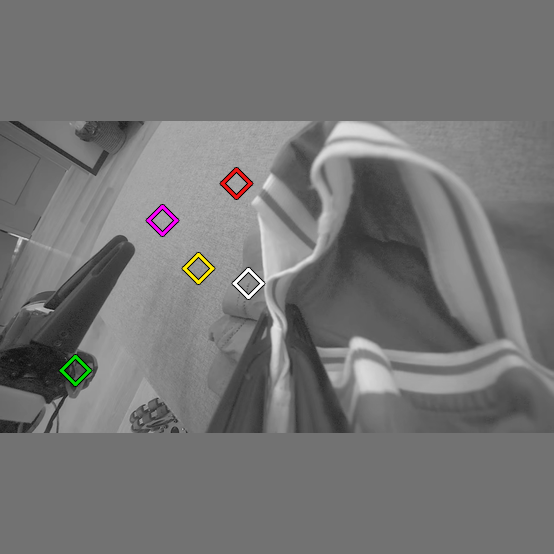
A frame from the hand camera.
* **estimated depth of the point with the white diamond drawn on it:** 6 in
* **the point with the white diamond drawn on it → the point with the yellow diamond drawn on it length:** 4 in
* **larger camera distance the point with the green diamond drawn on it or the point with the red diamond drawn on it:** the point with the red diamond drawn on it
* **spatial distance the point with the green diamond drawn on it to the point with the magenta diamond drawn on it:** 8 in
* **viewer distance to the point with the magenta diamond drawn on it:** 11 in
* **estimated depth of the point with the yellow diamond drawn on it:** 9 in
